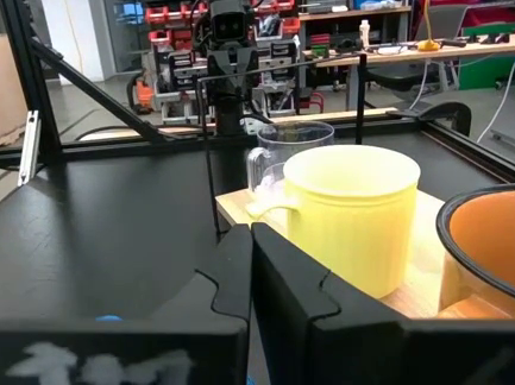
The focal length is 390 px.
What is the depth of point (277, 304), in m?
0.08
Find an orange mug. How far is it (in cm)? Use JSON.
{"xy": [512, 226], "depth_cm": 19.1}
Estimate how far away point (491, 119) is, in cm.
293.7
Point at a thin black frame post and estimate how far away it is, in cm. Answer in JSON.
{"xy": [20, 12], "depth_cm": 65.8}
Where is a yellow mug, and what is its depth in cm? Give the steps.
Pixel: (334, 172)
Edges: (289, 160), (408, 239)
Span in the image = sqrt((408 - 289)**2 + (239 - 160)**2) = 143 px
True span ~ 8.5 cm
Distance from the camera = focal length * true span / span in the image = 390 * 8.5 / 143 = 23.2 cm
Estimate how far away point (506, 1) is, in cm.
318.0
